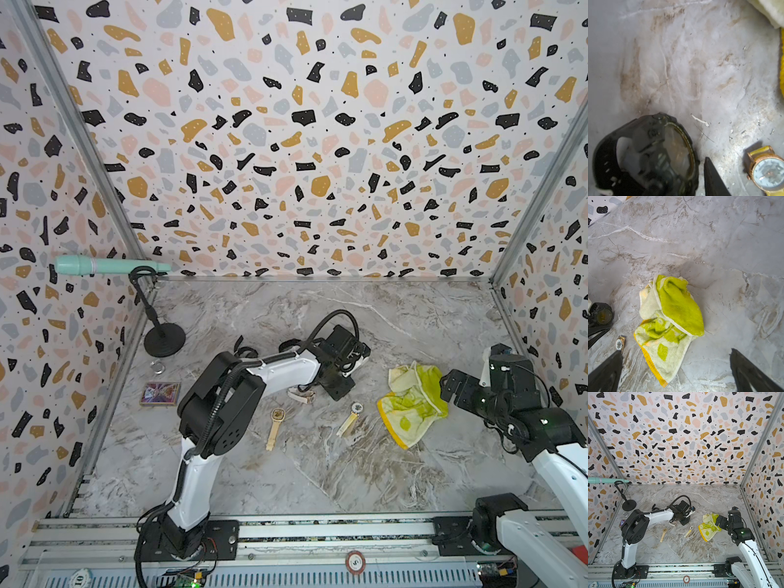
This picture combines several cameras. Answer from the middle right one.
In which lateral direction, left or right, does the black watch at x=603, y=315 sit relative to the gripper?
left
Along the gripper's pointing direction, how far is the fingertip plane from the black watch at x=603, y=315, in centimeters? Number only.
17.9
